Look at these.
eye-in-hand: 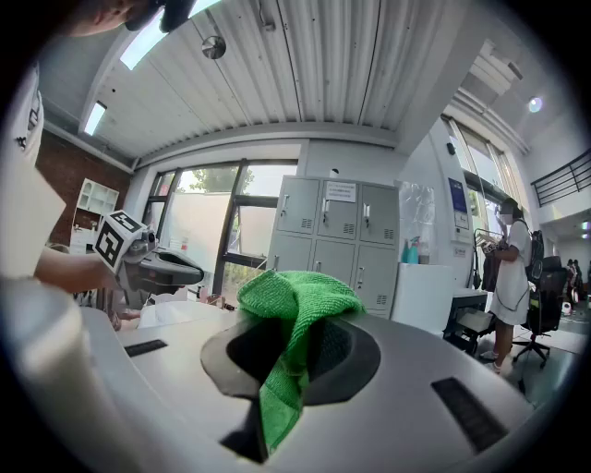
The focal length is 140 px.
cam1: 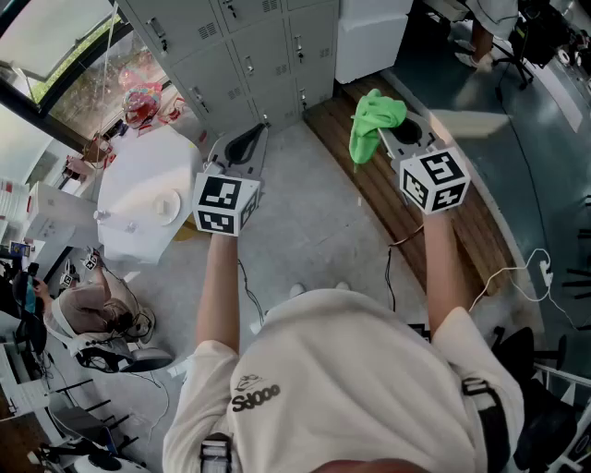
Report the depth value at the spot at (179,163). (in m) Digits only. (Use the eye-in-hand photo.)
2.22
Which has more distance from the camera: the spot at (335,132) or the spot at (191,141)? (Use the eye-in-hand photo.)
spot at (191,141)
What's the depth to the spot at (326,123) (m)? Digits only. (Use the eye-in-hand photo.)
1.49
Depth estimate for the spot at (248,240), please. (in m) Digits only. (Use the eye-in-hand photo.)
1.87
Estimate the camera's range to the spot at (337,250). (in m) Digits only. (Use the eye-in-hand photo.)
0.93
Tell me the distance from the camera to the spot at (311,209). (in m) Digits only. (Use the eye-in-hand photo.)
1.00
